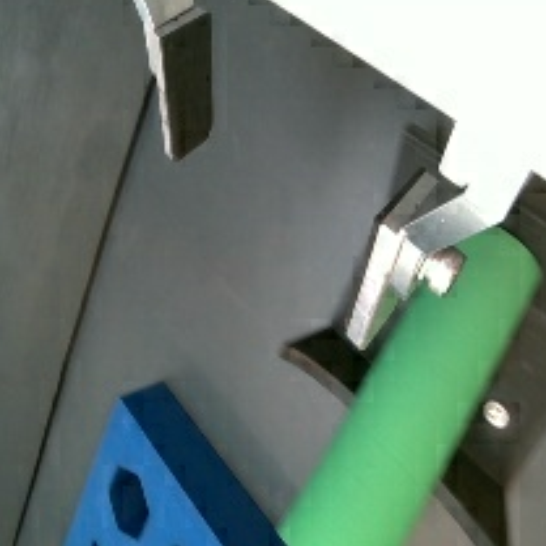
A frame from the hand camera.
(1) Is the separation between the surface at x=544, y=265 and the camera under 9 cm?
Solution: no
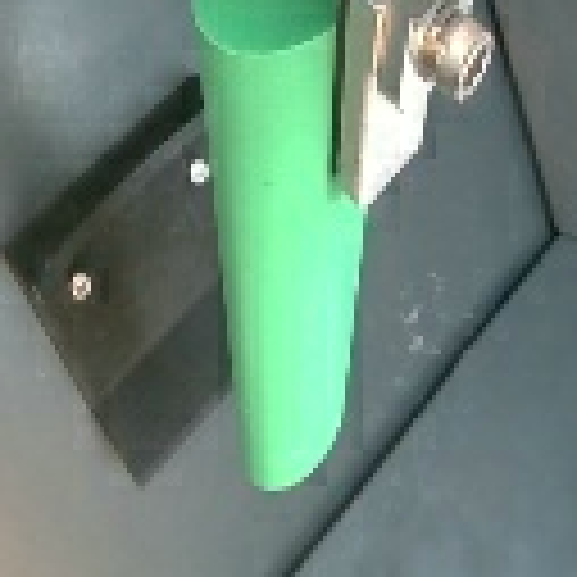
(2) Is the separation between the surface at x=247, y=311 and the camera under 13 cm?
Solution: no
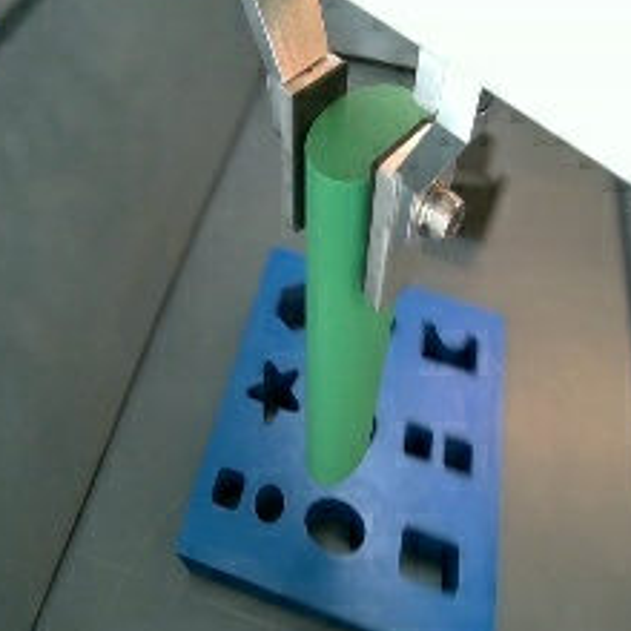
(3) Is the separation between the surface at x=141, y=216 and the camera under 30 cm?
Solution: no
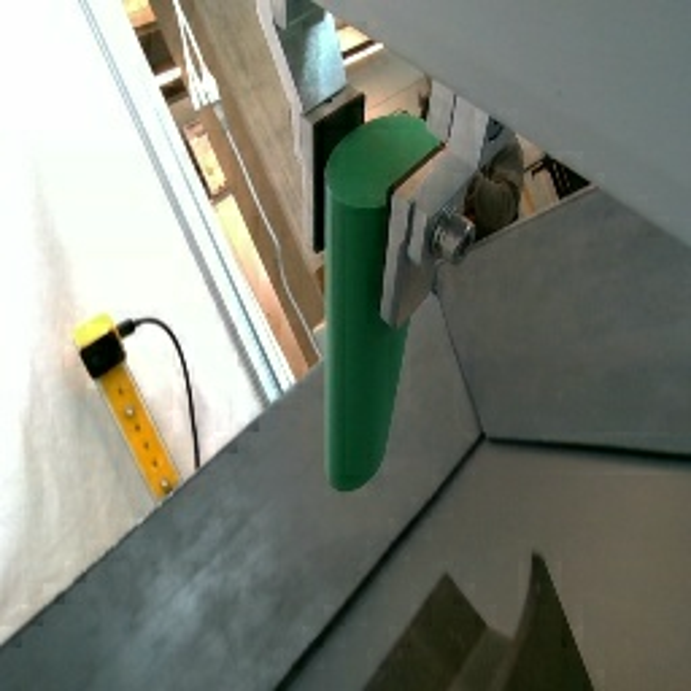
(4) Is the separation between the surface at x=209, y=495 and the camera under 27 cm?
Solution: no
